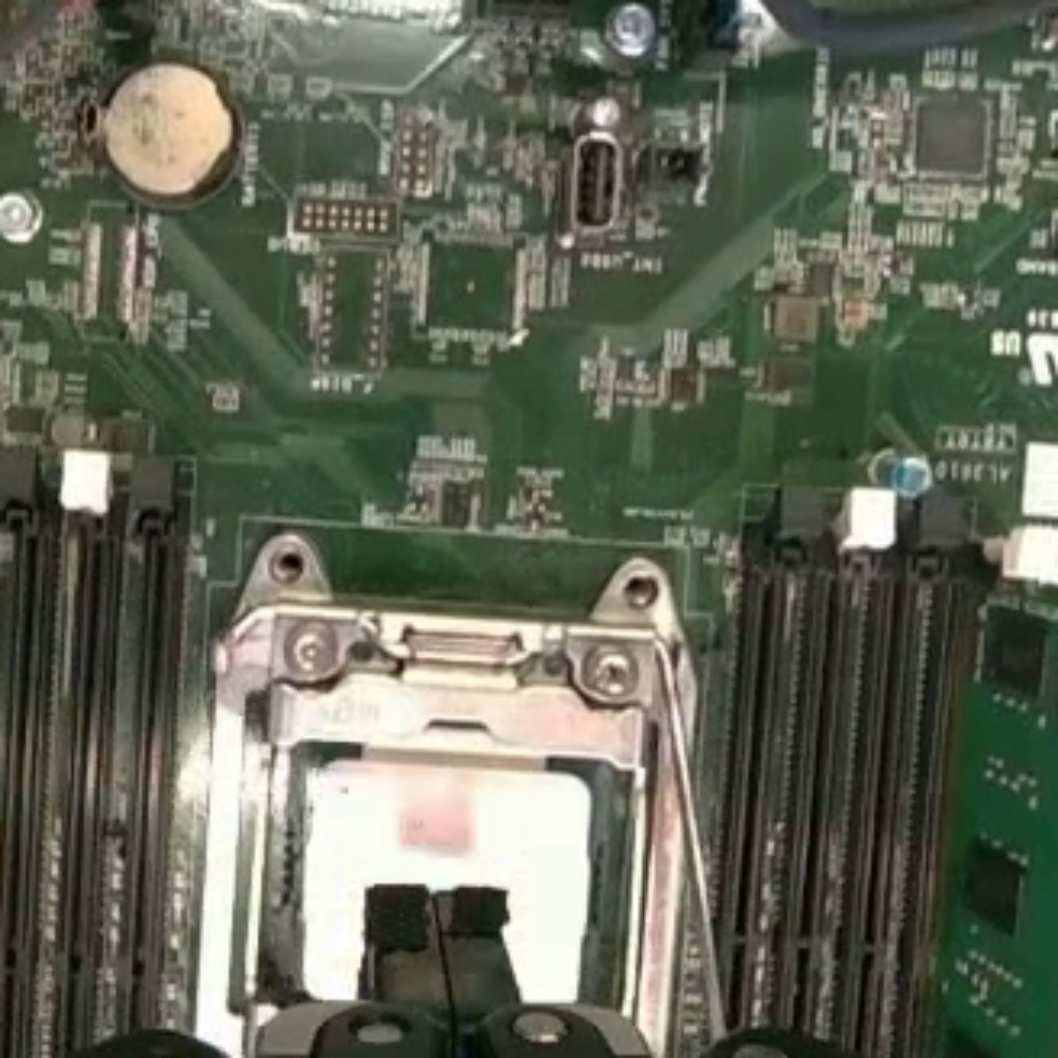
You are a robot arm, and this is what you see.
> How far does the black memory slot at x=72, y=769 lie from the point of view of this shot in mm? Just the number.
202
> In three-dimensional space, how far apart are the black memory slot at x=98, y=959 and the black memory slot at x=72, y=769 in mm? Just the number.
31
